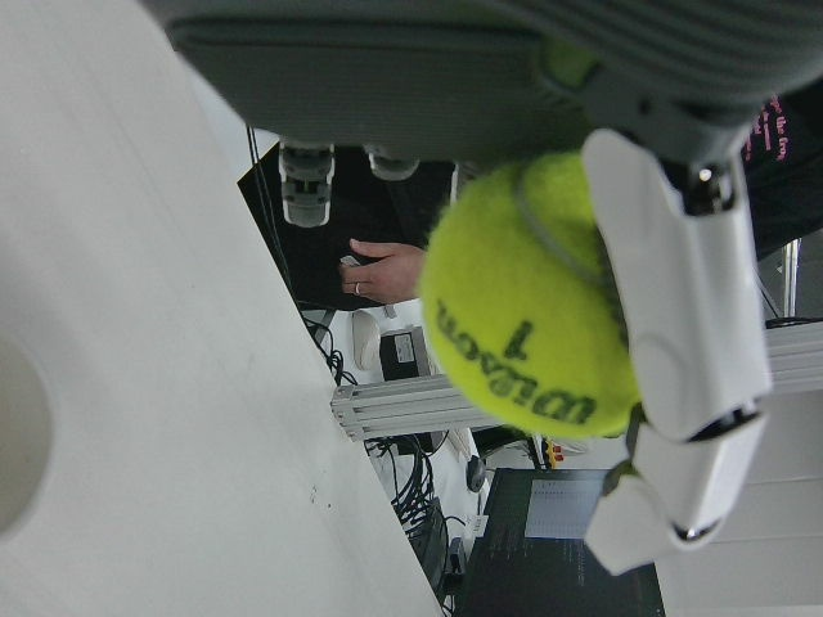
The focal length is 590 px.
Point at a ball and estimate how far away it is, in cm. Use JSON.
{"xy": [527, 302], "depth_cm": 10.6}
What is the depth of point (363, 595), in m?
0.706
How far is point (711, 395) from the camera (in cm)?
8.3
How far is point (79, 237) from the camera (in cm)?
39.4
